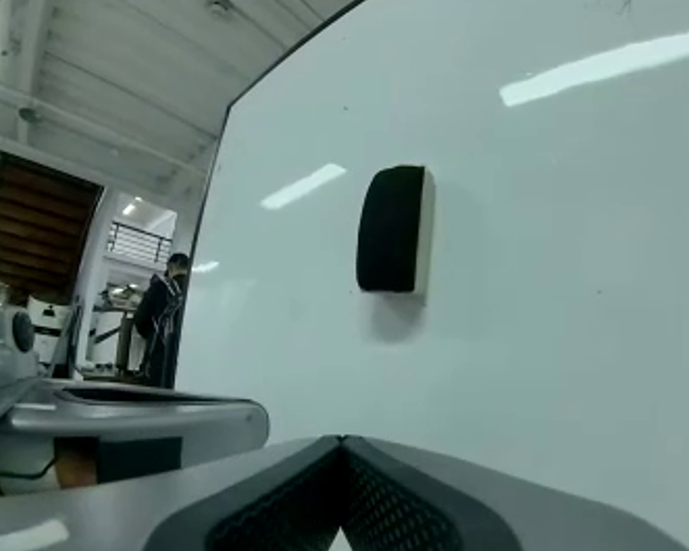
what depth is point (x=477, y=279) at
Reply in plain English.
Answer:
Close to 9 inches.
Let me know the depth of point (x=132, y=493). Reply in plain English.
Answer:
Roughly 2 inches.
At what distance from the camera does the eraser @ (x=392, y=227) appear? Reply in plain English.
Answer:
I'd estimate 9 inches.
